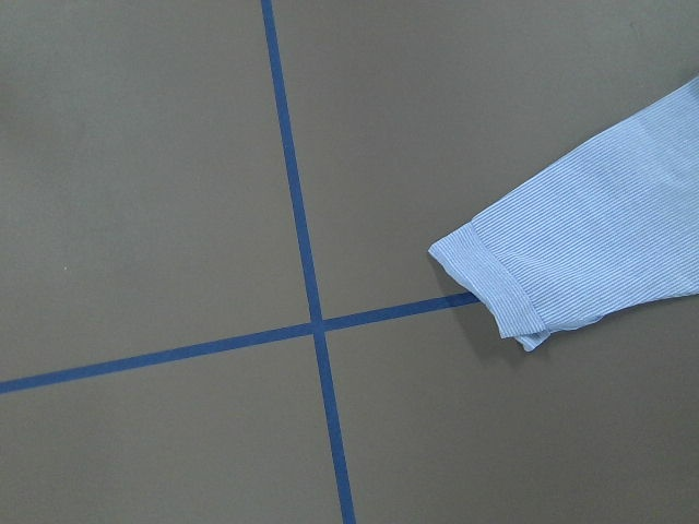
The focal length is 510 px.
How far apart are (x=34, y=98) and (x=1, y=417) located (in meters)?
0.302

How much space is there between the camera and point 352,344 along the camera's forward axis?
0.421 meters

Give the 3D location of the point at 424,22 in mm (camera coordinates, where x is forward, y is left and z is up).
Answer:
(470, -69, 225)

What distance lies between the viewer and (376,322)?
0.423 metres

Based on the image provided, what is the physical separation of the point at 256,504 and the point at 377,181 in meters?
0.285

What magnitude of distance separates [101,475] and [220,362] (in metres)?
0.135

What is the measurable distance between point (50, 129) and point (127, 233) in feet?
0.449

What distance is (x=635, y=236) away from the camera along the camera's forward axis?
0.413 metres

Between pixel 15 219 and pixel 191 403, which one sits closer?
pixel 191 403

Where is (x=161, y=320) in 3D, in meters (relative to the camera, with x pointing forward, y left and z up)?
(0.441, 0.164, -0.048)

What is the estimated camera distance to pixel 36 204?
18.67 inches

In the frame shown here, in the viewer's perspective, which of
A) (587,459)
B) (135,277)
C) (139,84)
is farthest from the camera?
(139,84)

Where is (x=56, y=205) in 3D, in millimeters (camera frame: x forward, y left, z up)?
(472, 273, 55)

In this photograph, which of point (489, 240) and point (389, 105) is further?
point (389, 105)

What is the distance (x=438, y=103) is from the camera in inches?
17.86

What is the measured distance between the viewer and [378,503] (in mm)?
396

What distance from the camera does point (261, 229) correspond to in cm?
44.7

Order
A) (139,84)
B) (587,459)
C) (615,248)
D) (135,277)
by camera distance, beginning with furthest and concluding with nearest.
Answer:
(139,84)
(135,277)
(615,248)
(587,459)

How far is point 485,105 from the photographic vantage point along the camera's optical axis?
0.449 metres

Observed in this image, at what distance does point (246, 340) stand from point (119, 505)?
0.169m

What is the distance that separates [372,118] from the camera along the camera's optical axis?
1.500 feet

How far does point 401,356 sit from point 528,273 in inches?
4.79

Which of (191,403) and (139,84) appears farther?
(139,84)
